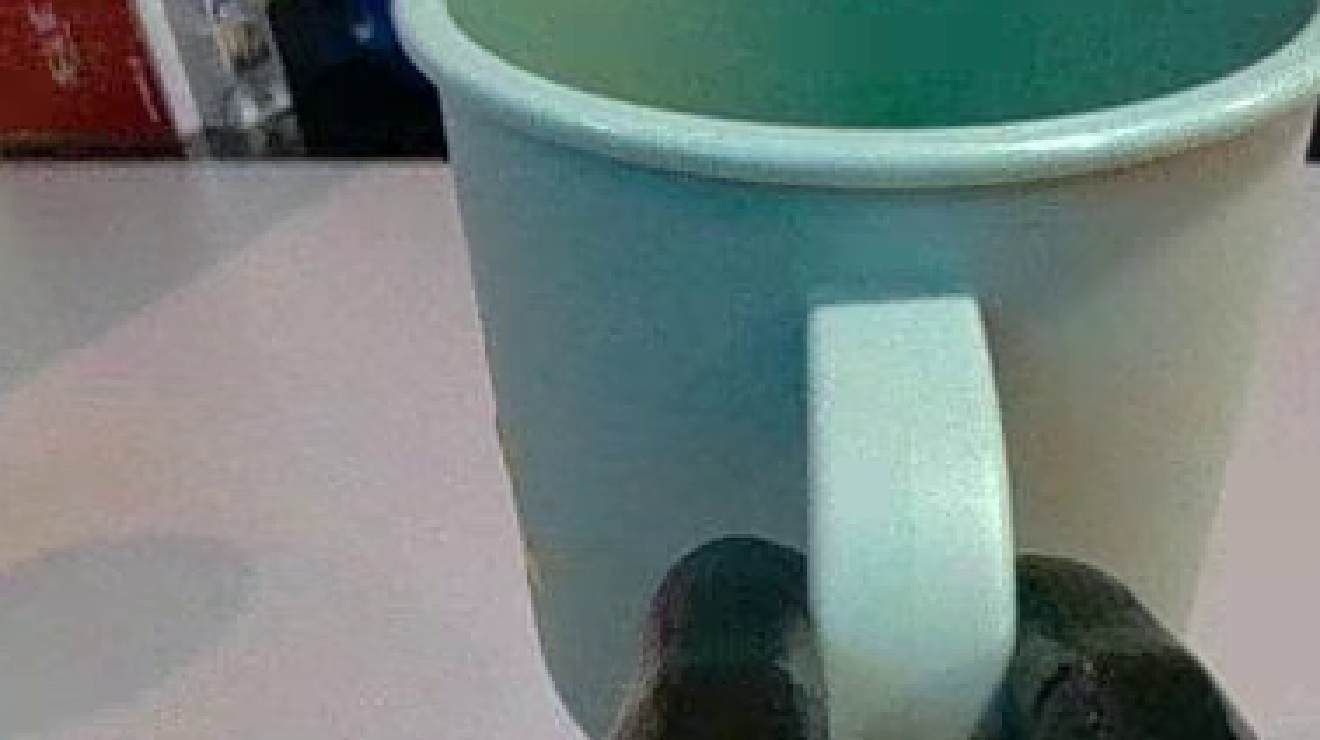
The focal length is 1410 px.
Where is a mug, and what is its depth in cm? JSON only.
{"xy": [874, 158], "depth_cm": 9.3}
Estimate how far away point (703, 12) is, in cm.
16.2
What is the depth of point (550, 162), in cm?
10.7
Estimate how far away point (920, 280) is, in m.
0.099
